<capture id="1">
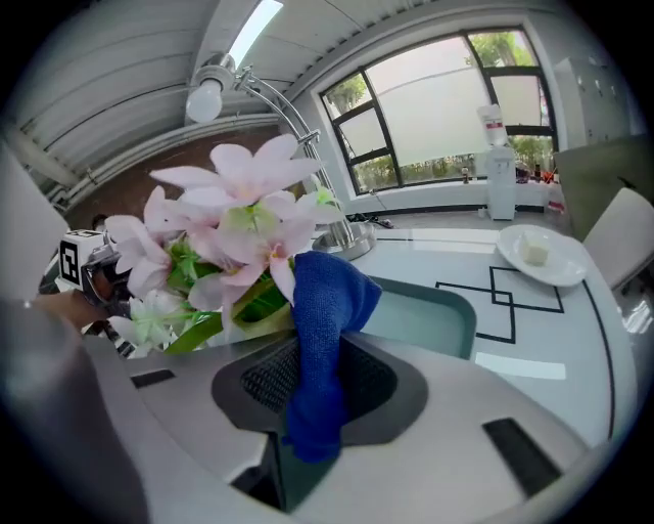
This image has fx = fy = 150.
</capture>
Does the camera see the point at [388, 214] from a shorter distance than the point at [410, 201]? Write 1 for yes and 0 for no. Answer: 0
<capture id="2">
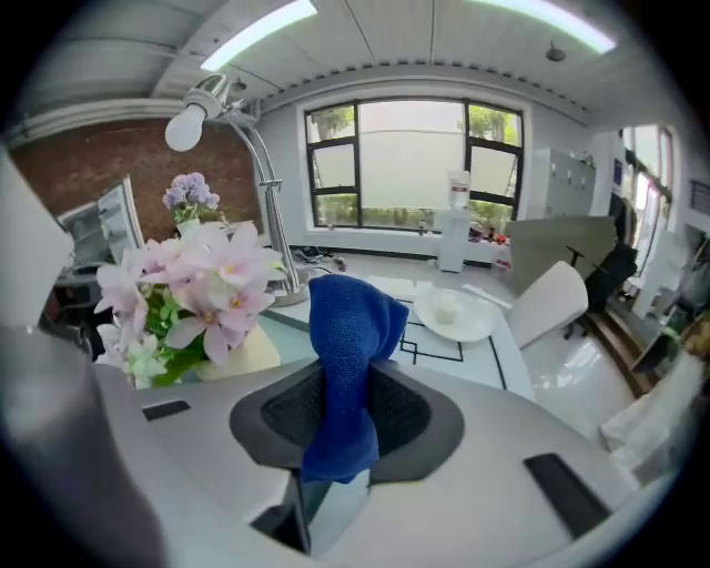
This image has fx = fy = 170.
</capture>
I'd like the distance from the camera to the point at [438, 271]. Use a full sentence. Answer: The point at [438, 271] sits 2.2 m from the camera.
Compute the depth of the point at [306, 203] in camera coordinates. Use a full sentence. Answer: In camera coordinates, the point at [306, 203] has a depth of 2.9 m.
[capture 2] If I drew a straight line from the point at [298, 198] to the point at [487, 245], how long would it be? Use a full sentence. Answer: The segment joining the point at [298, 198] and the point at [487, 245] has a length of 3.2 m.
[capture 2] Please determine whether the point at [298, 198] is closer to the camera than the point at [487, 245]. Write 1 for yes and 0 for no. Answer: 0
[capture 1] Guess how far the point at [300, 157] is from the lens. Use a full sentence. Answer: The camera's distance to the point at [300, 157] comes out to 3.0 m.
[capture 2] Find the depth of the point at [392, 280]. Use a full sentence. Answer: The point at [392, 280] appears at a camera distance of 2.0 m.
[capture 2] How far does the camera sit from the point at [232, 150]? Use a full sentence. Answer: The point at [232, 150] lies at roughly 2.1 m from the camera.
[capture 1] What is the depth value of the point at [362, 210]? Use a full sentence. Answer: Relative to the camera, the point at [362, 210] sits at a depth of 2.9 m.
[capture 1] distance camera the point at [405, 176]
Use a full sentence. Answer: The point at [405, 176] appears at a camera distance of 2.3 m.
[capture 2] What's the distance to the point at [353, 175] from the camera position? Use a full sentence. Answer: In camera coordinates, the point at [353, 175] has a depth of 2.6 m.
